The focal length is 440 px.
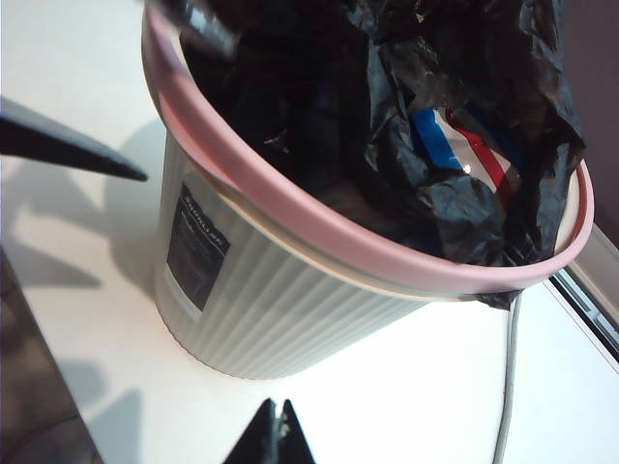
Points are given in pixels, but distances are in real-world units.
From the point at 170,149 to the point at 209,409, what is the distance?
227 millimetres

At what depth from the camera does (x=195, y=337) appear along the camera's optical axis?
339mm

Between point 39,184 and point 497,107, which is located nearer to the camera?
point 497,107

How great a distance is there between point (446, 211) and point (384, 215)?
0.023 metres

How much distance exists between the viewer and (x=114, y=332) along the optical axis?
362mm

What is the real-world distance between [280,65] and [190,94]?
0.143 feet

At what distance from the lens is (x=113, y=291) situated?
378mm

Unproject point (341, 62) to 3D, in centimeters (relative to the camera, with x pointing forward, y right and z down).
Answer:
(15.4, 0.9, -5.9)

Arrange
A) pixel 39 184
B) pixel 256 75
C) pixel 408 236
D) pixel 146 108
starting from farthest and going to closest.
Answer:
pixel 146 108 > pixel 39 184 > pixel 256 75 > pixel 408 236

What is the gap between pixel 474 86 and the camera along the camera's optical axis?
219mm

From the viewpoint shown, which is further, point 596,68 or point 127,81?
point 596,68

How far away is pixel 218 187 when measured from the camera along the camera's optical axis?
16.8 centimetres

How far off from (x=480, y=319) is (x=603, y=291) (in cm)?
25.6

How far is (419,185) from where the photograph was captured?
145mm

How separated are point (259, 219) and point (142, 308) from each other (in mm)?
259

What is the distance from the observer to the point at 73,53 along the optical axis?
49.8 cm

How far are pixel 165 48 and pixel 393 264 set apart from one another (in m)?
0.119

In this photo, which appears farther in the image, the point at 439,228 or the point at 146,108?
the point at 146,108

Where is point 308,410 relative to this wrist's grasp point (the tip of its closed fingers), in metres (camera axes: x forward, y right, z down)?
(0.297, 0.003, 0.123)

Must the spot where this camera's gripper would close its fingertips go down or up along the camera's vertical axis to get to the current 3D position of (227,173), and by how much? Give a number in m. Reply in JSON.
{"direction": "up", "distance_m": 0.058}

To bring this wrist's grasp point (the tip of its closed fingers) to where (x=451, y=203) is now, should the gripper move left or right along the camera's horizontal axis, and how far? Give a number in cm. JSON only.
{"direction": "right", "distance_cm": 5.4}

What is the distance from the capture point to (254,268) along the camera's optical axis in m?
0.220

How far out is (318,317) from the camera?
24.4 cm

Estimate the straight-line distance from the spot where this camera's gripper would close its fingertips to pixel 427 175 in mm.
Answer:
92

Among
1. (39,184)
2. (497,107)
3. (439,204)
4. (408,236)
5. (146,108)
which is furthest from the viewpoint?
(146,108)

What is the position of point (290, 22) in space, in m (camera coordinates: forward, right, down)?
(0.173, -0.010, -0.081)

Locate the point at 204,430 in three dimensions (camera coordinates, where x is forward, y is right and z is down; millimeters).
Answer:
(350, -88, 159)
